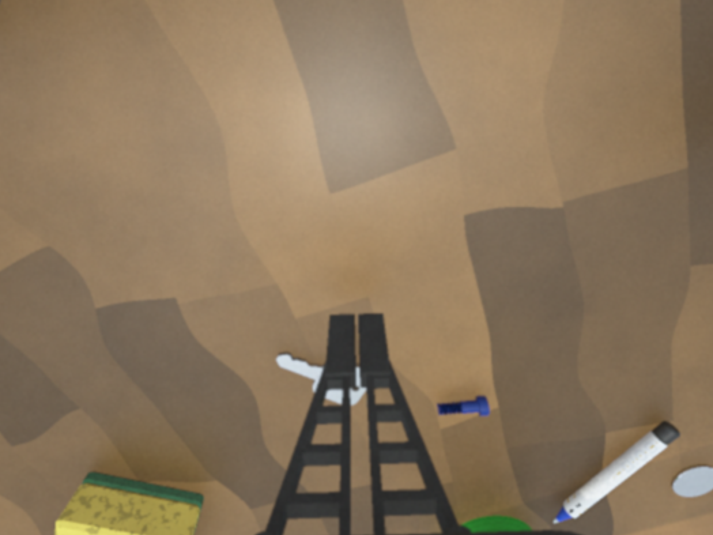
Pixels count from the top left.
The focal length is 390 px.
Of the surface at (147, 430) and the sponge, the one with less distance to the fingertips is the surface at (147, 430).
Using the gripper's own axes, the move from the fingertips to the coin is 19.2 cm right, 11.7 cm down and 0.7 cm forward.
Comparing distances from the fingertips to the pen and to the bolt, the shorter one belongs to the bolt.
